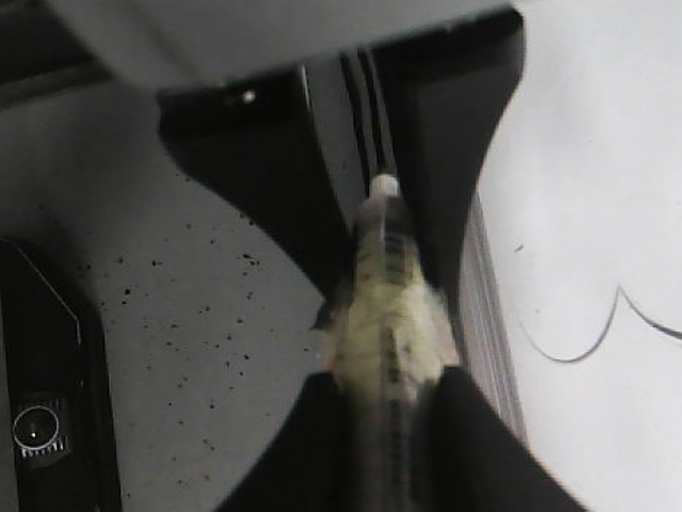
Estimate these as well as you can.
Tell me the distance between the camera and the point at <407, 309>. Tell me briefly. -> Depth: 12.5 centimetres.
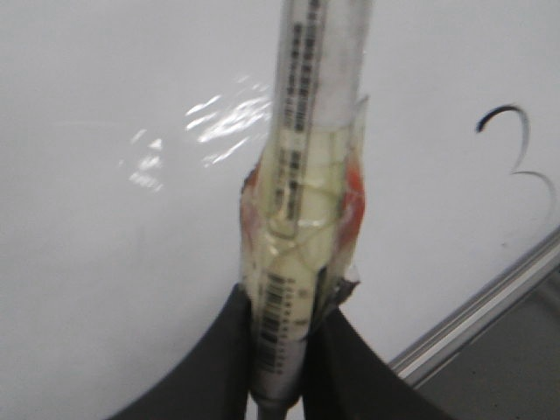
Tell me the distance between the camera and the point at <133, 166>. Tell me briefly. -> Depth: 17.3 centimetres.
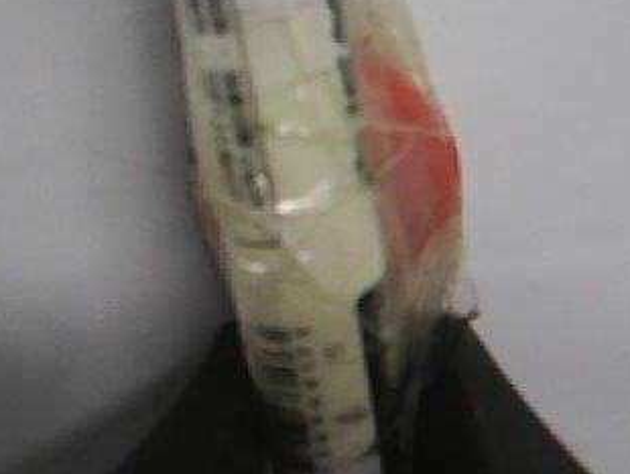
Tell me the distance between the camera and the point at <559, 123>. Tell me briefly. -> Depth: 11.8 centimetres.
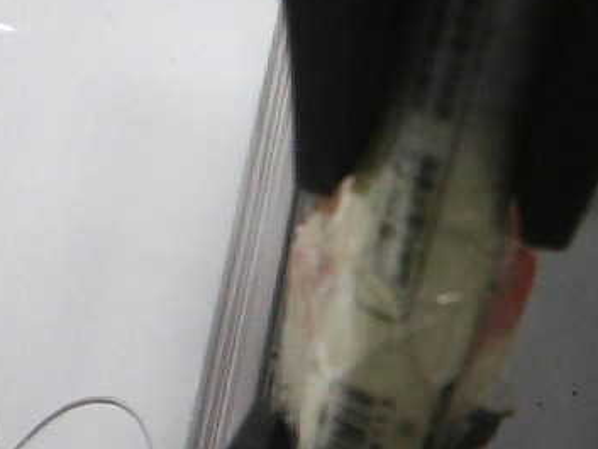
Tell me the distance between the camera and the point at <153, 332>. Tell me briefly. -> Depth: 24.2 centimetres.
